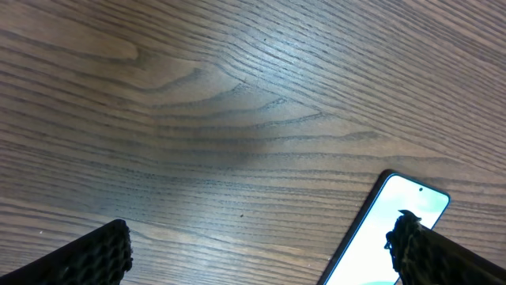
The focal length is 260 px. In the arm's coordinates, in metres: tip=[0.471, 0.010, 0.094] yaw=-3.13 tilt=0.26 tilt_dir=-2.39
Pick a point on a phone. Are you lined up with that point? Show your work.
Phone: pixel (360, 266)
Where the gripper would land: (227, 150)
Error right in the picture ≈ 0.124 m
Error up in the picture ≈ -0.118 m
Picture right, in the arm's axes = (cos(yaw), sin(yaw)) = (cos(-3.13), sin(-3.13)) = (-1.000, -0.012)
Picture up, in the arm's axes = (-sin(yaw), cos(yaw)) = (0.012, -1.000)
Move = error right * picture right + error up * picture up = 0.124 * (-1.000, -0.012) + (-0.118) * (0.012, -1.000) = (-0.125, 0.117) m
Target = tip + move = (0.471, 0.010) + (-0.125, 0.117) = (0.346, 0.127) m
Distance to move = sqrt((-0.125)^2 + 0.117^2) = 0.171 m
Lined up (within 0.02 m)? 0.171 >= 0.02, so no
